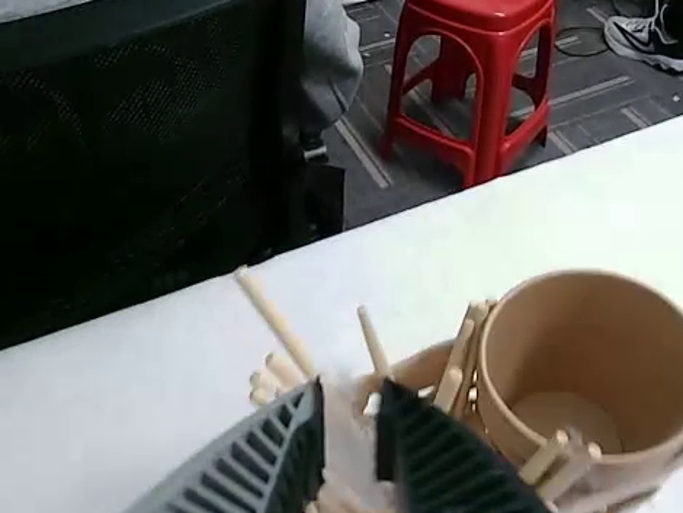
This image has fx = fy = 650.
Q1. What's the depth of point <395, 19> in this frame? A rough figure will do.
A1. 1975 mm or so.

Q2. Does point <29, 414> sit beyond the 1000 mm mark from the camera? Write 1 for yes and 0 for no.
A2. 0

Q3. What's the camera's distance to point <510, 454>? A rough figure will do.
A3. About 213 mm.

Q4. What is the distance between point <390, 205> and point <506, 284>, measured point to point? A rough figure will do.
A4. Roughly 1017 mm.

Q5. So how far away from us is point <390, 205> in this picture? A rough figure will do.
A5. I'd say 1471 mm.

